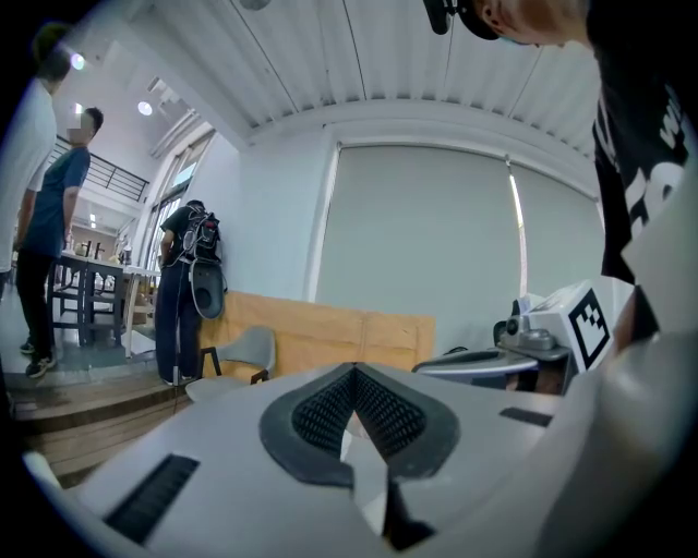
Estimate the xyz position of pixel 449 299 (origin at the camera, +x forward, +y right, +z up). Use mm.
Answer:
(1108, 736, -149)

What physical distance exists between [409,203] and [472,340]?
47.38 inches

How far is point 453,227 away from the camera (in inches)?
45.27

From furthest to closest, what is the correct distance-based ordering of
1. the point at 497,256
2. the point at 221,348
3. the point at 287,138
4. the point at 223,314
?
the point at 287,138 > the point at 223,314 > the point at 497,256 > the point at 221,348

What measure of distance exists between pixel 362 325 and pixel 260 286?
0.829 metres

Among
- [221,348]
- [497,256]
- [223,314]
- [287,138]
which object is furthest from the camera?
[287,138]

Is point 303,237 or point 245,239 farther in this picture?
point 245,239

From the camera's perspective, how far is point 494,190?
3.626ft

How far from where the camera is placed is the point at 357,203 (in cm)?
131.4

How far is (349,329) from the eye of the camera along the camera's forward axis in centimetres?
97.3

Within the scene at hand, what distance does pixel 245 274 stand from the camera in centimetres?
121.7

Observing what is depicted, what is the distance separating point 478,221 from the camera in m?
1.116

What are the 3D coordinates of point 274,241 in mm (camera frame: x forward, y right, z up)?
(1203, -598, 297)

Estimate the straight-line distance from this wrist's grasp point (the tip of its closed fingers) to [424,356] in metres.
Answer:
0.954

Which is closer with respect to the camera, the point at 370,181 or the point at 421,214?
the point at 421,214

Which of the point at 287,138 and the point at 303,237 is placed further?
the point at 287,138

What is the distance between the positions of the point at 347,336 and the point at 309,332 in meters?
0.252

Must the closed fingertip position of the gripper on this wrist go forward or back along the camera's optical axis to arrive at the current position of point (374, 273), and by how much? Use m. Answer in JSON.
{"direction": "forward", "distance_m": 1.103}

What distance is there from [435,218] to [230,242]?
179.8cm

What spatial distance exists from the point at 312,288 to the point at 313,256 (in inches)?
9.38

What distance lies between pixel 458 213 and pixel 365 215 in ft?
2.529

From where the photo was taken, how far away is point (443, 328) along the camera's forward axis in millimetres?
1098

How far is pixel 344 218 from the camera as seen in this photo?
1314 mm

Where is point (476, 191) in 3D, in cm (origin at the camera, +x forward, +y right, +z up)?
(113.9, 110.5, 77.7)

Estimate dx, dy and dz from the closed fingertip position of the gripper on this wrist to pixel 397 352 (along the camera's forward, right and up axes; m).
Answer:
(0.790, 0.268, -0.380)

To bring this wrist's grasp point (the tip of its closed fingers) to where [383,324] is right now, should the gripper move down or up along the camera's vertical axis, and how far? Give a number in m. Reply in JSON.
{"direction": "down", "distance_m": 0.215}

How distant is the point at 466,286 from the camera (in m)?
1.095
